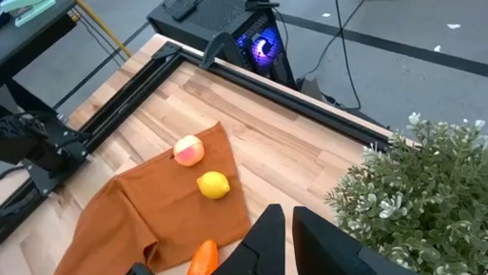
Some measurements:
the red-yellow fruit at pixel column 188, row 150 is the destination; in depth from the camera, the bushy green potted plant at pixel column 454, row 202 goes farther
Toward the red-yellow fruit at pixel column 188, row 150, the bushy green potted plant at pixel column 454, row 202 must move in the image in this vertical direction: up.
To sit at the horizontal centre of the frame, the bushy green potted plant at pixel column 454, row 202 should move left.
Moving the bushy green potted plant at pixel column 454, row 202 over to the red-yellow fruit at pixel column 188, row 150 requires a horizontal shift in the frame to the left.
